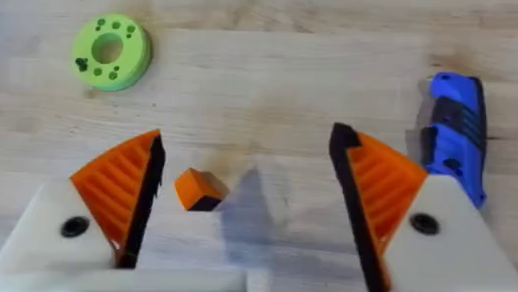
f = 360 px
[INFO] the green round disc seen at column 110, row 45 real width (mm): 87
